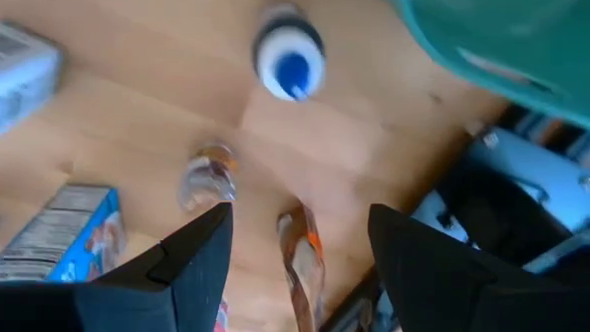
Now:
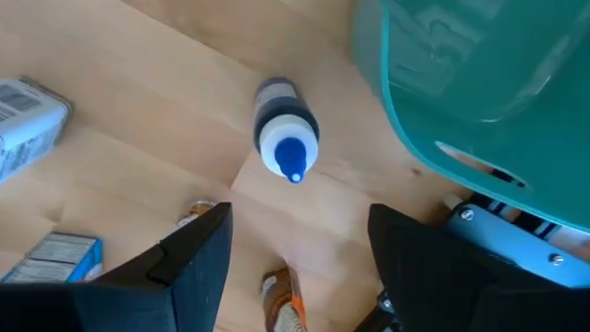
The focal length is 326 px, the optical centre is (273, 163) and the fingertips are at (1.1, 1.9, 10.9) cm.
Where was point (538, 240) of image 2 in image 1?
[568, 164]
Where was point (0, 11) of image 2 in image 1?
out of view
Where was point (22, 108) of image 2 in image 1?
[8, 51]
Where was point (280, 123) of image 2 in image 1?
[281, 37]
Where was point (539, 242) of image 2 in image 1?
[569, 166]
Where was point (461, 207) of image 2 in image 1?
[485, 132]
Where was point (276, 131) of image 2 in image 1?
[276, 47]
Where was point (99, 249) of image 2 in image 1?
[114, 198]
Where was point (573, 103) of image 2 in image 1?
out of view
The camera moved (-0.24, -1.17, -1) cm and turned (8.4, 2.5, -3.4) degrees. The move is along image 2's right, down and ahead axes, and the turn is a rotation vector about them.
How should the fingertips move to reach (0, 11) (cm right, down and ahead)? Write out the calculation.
Same point in image 1: out of view, so can't triangulate
Depth: about 20.1 cm
Right of the camera: about -17.0 cm
Down from the camera: about -9.5 cm
From the fingertips = (right, down, depth) - fingertips = (-17.0, -9.5, 20.1) - (1.1, 1.9, 10.9) = (-18.1, -11.4, 9.2) cm
Between the fingers? no
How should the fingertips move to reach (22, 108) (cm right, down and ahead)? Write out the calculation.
Same point in image 1: (8, 51)
Lens distortion: small
With the camera's turn undone = (8, 51) rotated by (-8.4, -2.5, 3.4) degrees = (1, 84)
Shift in y = 84 - 108 = -24 px
Pixels from centre = 84 - 163 = -79 px
Depth = (focal length * move down - pixels from centre * move ahead) / shift = (326 * (-1.17) - (-79) * (-1)) / (-24) = (-381.42 - 79) / (-24) = -460.42 / (-24) = 19.2 cm
Right of the camera: about -15.0 cm
Down from the camera: about -3.3 cm
From the fingertips = (right, down, depth) - fingertips = (-15.0, -3.3, 19.2) - (1.1, 1.9, 10.9) = (-16.1, -5.2, 8.3) cm
Between the fingers? no
